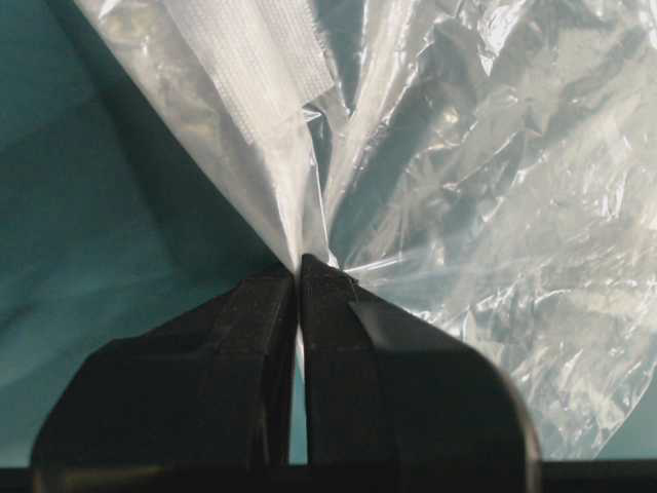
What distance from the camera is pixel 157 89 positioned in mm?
154

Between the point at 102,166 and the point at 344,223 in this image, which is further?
the point at 344,223

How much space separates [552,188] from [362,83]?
0.072 meters

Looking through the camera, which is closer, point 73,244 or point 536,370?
point 73,244

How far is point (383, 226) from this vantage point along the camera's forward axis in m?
0.178

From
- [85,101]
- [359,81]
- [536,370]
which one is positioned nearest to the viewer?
[85,101]

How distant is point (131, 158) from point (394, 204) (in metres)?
0.071

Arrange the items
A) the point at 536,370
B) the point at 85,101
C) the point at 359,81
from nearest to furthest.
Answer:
the point at 85,101 → the point at 359,81 → the point at 536,370

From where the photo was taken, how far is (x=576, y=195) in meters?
0.205

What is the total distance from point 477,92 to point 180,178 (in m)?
0.088

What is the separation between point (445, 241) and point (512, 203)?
26 millimetres

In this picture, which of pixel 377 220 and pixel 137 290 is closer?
pixel 137 290

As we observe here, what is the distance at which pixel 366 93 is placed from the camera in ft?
0.561

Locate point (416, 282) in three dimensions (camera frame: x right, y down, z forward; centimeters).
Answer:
(2.8, 1.2, 18.5)

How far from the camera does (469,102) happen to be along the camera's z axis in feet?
0.602

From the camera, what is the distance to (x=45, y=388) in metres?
0.141

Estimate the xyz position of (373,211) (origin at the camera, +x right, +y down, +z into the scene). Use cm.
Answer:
(1.5, -0.8, 17.7)

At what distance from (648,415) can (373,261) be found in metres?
0.142

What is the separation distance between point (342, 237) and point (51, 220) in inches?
2.89

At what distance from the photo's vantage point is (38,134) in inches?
5.31

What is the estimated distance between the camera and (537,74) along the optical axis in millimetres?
192

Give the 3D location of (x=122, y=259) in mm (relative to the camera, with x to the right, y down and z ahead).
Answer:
(-44, 4, 147)

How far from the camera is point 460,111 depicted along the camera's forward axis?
182 millimetres
